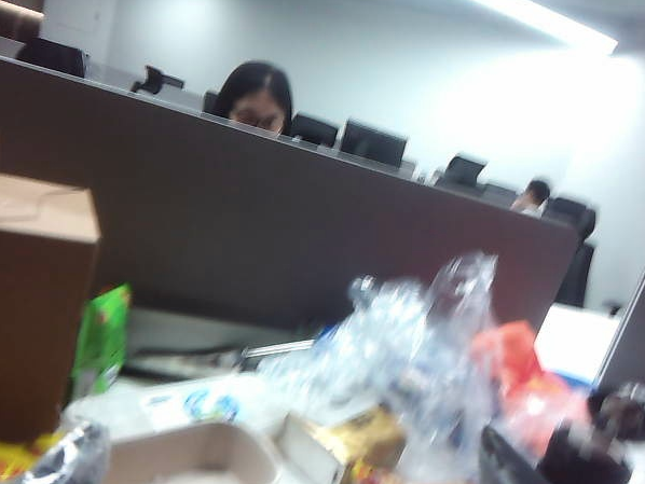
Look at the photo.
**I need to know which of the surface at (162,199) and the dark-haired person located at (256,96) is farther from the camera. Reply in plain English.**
Comparing the surface at (162,199) with the dark-haired person located at (256,96), the object at greater depth is the dark-haired person located at (256,96).

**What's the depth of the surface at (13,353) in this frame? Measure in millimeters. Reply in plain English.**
The z-distance from the camera to the surface at (13,353) is 421 millimeters.

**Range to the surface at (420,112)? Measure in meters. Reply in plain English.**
The surface at (420,112) appears at a camera distance of 4.419 meters.

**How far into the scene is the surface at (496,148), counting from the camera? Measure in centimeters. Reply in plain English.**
The z-distance from the camera to the surface at (496,148) is 447.2 centimeters.

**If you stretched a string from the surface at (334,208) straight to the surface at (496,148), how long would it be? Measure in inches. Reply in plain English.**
From the surface at (334,208) to the surface at (496,148) it is 161.3 inches.

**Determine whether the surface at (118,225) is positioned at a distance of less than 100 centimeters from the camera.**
yes

